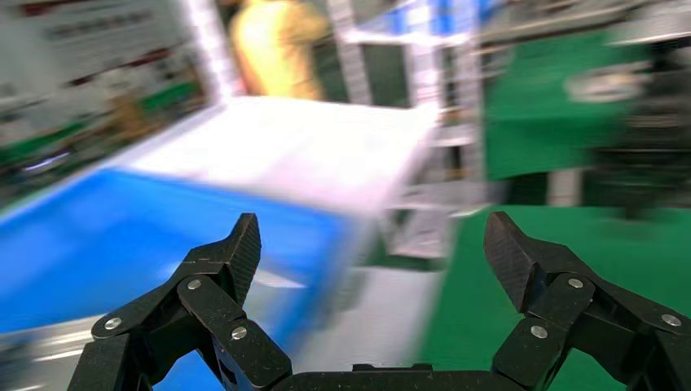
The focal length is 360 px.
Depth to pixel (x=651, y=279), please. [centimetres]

Around 54.6 centimetres

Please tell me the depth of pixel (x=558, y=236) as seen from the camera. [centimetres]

Around 66.9 centimetres

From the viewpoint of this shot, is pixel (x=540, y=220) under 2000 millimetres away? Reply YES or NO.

YES

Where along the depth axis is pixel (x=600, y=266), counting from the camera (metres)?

Around 0.586 metres

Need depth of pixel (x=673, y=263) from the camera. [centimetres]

Around 55.9 centimetres

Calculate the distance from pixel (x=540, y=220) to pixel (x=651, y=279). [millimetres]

Around 206 millimetres

